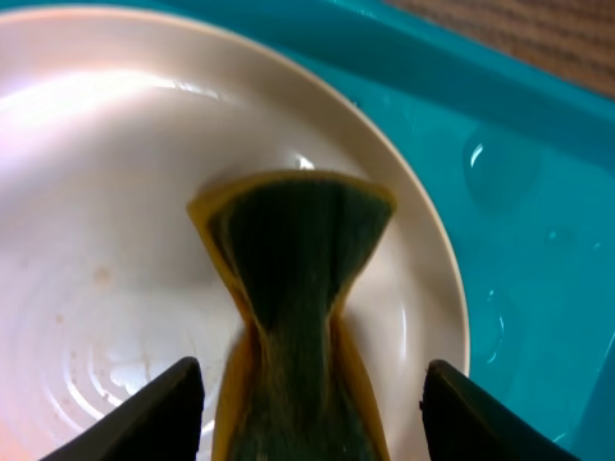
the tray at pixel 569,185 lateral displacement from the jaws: right by 0.086 m
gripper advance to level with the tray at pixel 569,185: 0.061 m
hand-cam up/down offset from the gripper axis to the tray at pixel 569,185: up by 0.027 m
